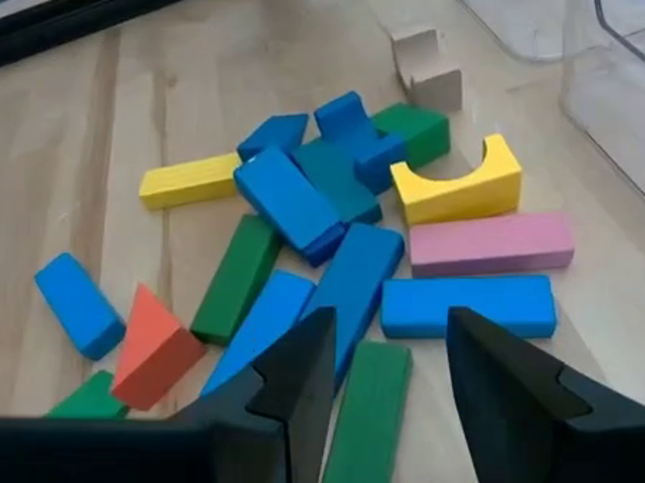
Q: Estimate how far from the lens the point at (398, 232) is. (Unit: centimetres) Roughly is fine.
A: It's roughly 24 centimetres from the lens.
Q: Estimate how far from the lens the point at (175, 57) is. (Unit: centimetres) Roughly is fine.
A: It's roughly 43 centimetres from the lens.
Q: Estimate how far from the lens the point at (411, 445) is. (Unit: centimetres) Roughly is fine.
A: It's roughly 19 centimetres from the lens.
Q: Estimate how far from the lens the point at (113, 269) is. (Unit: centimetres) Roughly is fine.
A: It's roughly 30 centimetres from the lens.
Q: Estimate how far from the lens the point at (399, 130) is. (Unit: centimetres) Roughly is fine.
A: It's roughly 27 centimetres from the lens.
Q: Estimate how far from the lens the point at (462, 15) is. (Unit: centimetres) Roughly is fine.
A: It's roughly 36 centimetres from the lens.
